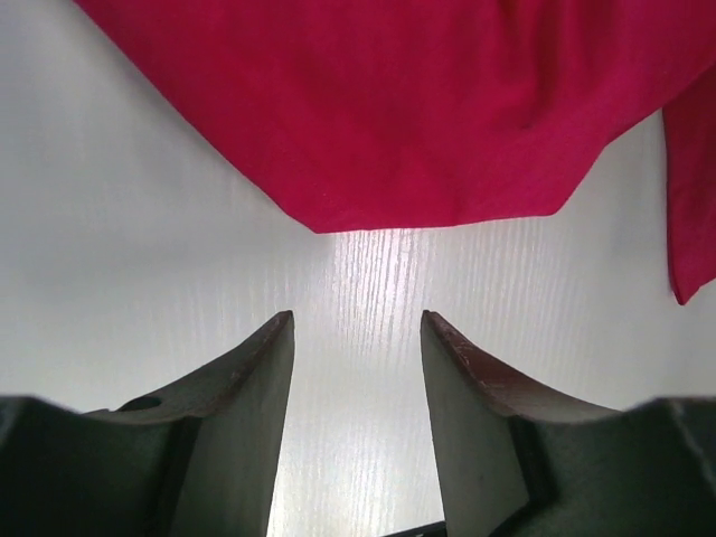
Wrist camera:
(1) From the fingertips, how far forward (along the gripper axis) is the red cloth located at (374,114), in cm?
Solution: 7.3
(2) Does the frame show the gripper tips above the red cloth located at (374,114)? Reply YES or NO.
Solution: NO
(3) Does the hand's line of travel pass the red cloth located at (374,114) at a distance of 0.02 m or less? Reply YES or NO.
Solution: NO
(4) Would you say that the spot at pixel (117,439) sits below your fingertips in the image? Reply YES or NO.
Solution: YES
